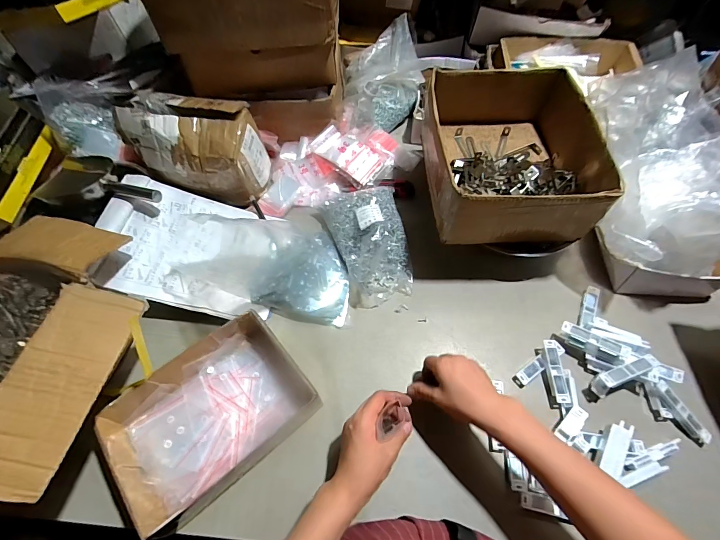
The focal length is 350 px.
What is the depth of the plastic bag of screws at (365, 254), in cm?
65.4
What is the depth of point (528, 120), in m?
0.561
